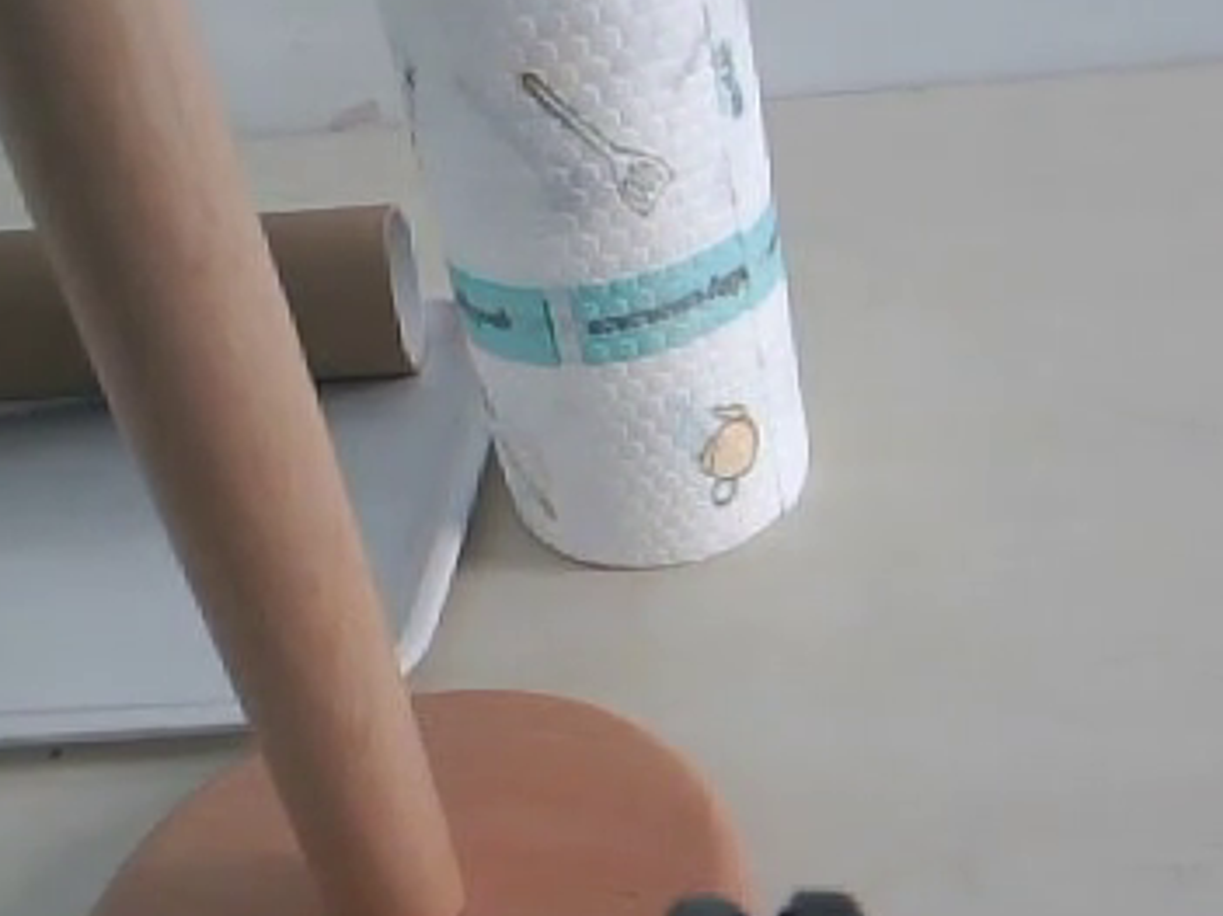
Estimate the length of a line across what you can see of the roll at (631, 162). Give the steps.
Actual size ~ 7.9 cm
Edge pixels: (426, 193), (767, 143)
Size in the image = sqrt((767 - 426)**2 + (193 - 143)**2) = 345 px
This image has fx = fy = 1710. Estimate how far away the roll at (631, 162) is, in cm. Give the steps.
Distance from the camera = focal length * actual size / size in the image = 1710 * 7.9 / 345 = 39.2 cm
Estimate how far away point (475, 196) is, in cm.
38.5
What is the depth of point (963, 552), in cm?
42.4
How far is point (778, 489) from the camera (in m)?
0.441
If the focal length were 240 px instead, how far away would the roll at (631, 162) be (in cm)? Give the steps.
Distance from the camera = focal length * actual size / size in the image = 240 * 7.9 / 345 = 5.5 cm
